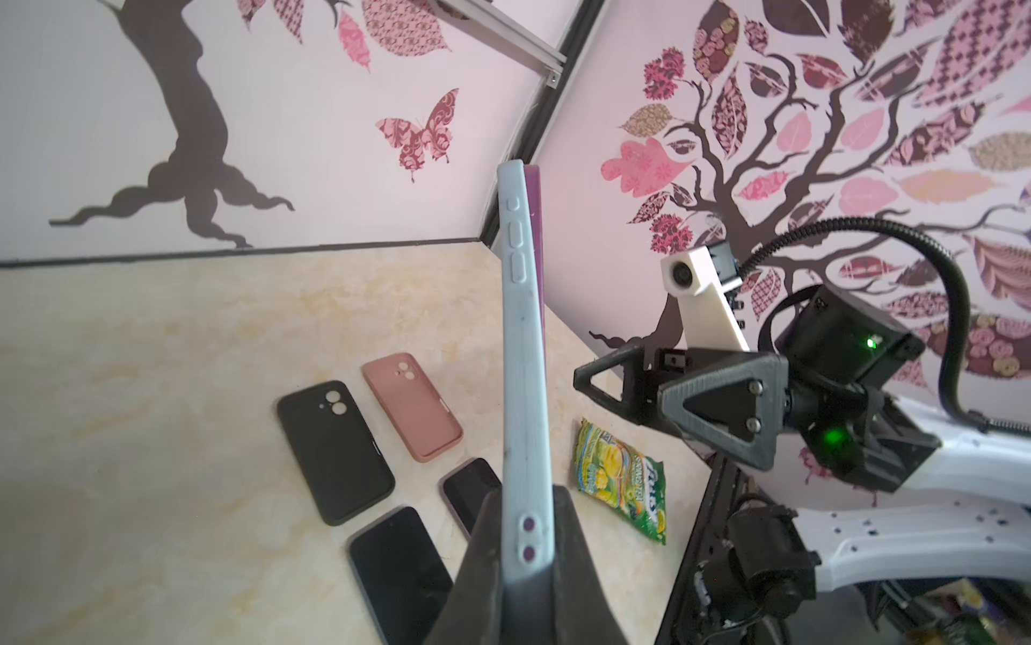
Operator: When shrinking the frame from the right edge only, which survives the crop longest, the slim pink phone or the green snack packet at (621, 475)?
Robot: The slim pink phone.
Operator: A sideways reach starts at the slim pink phone and ends at the green snack packet at (621, 475). Which image direction is that, left or right?
Robot: Right.
